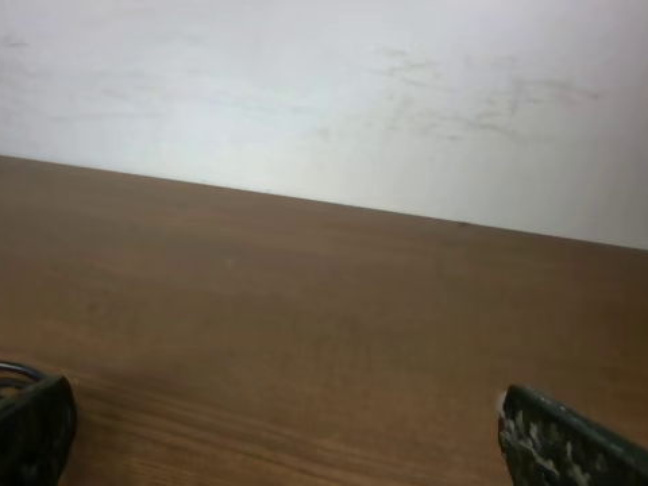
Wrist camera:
**Question:** Tell me whether the spot at (85, 332) is closer to the camera than the spot at (253, 235). Yes or no?
**Answer:** yes

**Question:** does the spot at (308, 277) exceed 20 centimeters in distance from the camera
Yes or no?
**Answer:** yes

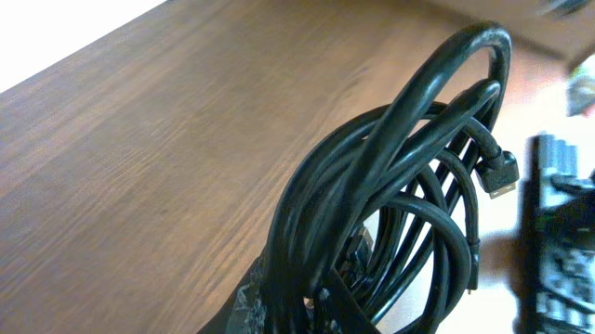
**Question:** does the spot at (393, 15) exceed 40 centimeters in distance from the camera
Yes or no?
**Answer:** yes

